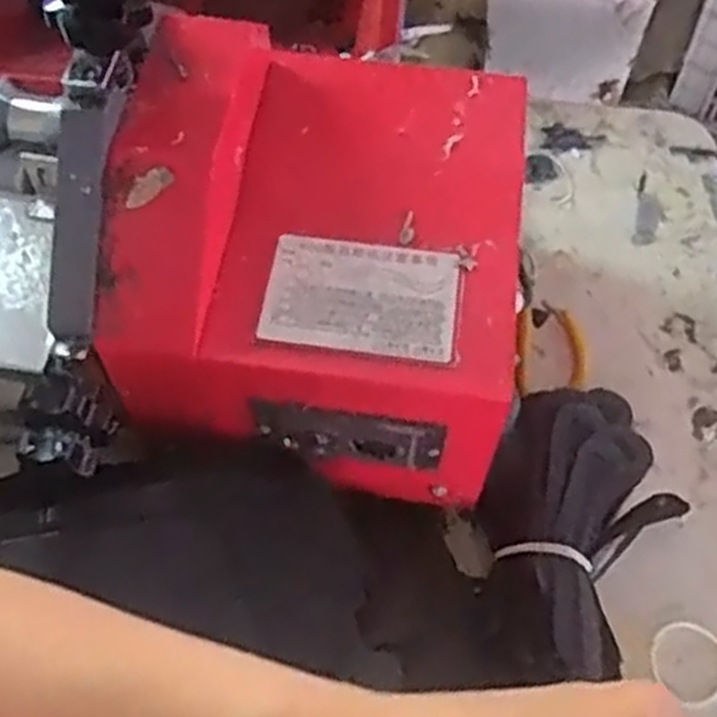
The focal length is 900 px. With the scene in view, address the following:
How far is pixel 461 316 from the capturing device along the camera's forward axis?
0.457 meters

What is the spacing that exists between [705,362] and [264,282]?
1.174 ft

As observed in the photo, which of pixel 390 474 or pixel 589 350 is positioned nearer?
pixel 390 474

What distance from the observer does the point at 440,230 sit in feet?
1.555

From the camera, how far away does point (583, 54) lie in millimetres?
948

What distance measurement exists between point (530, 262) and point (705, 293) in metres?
0.133

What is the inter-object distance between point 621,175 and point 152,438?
1.499 ft

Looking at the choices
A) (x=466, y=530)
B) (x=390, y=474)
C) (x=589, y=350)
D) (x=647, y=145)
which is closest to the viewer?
(x=390, y=474)

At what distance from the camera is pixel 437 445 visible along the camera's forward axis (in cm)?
48.9

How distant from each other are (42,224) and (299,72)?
0.545ft

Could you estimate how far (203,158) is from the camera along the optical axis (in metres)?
0.426

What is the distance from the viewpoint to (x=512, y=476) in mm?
580

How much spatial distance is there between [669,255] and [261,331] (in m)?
0.395

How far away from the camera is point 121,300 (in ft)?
1.398

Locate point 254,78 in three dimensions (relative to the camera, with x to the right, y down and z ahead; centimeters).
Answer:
(-5.8, -15.5, 48.0)

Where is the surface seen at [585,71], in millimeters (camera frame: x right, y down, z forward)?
(254, -321, 968)

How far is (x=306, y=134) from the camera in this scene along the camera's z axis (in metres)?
0.495

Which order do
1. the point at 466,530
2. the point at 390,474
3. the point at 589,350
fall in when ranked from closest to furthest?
the point at 390,474
the point at 466,530
the point at 589,350

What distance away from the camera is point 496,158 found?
0.492 m

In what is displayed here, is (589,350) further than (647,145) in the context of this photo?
No

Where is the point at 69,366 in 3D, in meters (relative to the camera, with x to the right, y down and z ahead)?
(-0.140, 0.002, 0.445)

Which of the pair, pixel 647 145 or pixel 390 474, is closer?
pixel 390 474

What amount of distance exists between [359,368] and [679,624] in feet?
0.940
